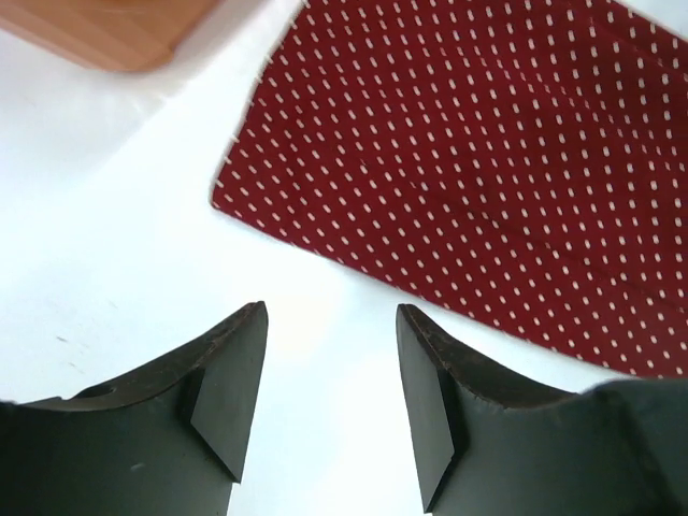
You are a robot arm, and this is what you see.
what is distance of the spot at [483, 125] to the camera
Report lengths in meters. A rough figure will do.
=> 0.29
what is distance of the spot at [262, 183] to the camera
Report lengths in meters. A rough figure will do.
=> 0.31
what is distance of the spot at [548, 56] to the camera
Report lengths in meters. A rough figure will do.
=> 0.28
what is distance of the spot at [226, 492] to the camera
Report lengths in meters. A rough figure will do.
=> 0.10
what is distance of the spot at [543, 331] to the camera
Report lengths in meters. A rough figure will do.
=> 0.29
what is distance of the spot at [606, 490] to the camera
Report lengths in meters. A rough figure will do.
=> 0.04
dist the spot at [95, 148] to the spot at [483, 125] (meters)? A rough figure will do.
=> 0.29
